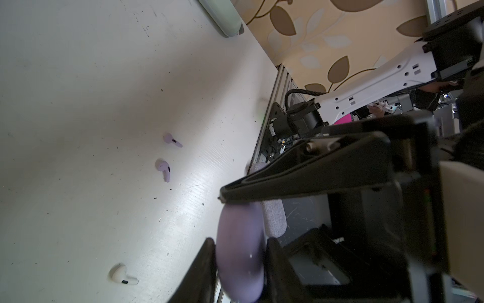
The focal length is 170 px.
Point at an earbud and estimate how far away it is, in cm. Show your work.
Location: (120, 278)
Endpoints: (116, 269), (129, 284)
Apparent size = √((129 - 116)² + (284 - 269)²) = 20 px
Real size ≈ 2.4 cm
Distance = focal length × real size / apparent size = 170 × 2.4 / 20 = 20.4 cm
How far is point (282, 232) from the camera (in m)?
0.379
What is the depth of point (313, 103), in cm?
39.9
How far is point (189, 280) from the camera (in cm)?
6.5
